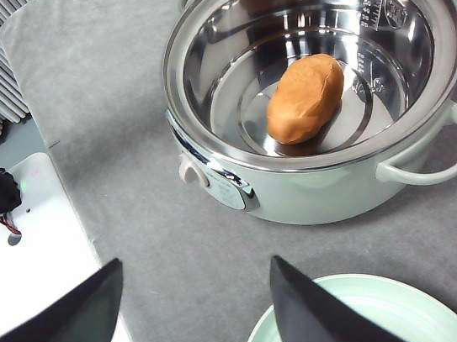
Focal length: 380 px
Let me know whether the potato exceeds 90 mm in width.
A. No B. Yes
A
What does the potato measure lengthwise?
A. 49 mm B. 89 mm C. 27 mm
B
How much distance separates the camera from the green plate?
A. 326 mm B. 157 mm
A
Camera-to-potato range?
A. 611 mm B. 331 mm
B
